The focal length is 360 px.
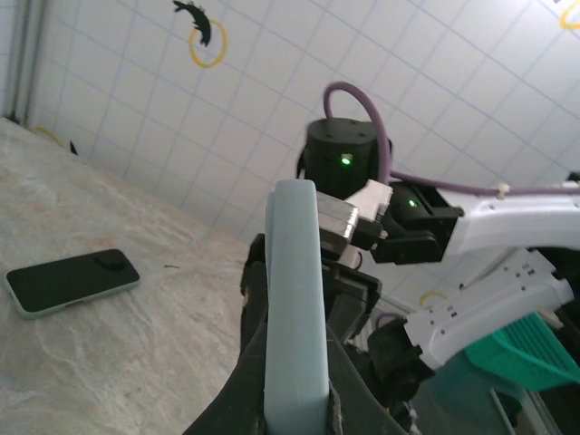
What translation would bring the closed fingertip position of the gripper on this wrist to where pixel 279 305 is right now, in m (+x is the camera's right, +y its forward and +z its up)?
(-0.003, -0.021, 0.015)

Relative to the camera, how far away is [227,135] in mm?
704

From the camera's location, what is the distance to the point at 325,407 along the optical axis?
0.208 feet

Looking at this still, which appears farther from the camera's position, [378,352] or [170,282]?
[170,282]

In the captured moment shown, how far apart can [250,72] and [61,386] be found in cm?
54.8

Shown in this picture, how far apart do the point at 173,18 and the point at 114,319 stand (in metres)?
0.505

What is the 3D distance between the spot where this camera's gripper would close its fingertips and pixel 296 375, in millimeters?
31

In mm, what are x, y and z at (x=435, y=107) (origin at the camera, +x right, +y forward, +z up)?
(268, 647, 205)

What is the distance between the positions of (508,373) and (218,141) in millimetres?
813

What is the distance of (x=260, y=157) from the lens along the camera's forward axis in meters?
0.720

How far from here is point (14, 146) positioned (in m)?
0.610

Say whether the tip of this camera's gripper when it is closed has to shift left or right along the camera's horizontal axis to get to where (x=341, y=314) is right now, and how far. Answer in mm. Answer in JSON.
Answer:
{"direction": "right", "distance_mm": 33}

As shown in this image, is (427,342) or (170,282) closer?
(427,342)

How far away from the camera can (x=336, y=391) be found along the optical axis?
61 millimetres

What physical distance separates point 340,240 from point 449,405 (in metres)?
0.616

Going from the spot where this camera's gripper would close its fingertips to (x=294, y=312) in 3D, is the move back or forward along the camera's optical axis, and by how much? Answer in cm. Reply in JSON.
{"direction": "back", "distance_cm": 2.3}

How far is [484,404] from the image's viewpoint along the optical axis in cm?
70.7

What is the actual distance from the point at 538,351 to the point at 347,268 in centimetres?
87.3

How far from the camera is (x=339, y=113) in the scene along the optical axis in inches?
26.23

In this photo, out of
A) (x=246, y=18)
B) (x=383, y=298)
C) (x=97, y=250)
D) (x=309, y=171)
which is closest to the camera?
(x=309, y=171)

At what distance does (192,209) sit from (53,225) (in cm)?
29.9

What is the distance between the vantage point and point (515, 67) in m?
0.605

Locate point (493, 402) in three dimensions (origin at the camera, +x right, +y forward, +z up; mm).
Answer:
(423, 727, -380)

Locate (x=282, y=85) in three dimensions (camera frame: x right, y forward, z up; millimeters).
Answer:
(-12, 652, 245)

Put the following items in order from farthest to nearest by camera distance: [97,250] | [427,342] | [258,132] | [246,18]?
[258,132]
[246,18]
[97,250]
[427,342]

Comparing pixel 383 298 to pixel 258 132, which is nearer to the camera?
pixel 258 132

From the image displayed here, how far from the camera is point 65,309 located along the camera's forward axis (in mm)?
432
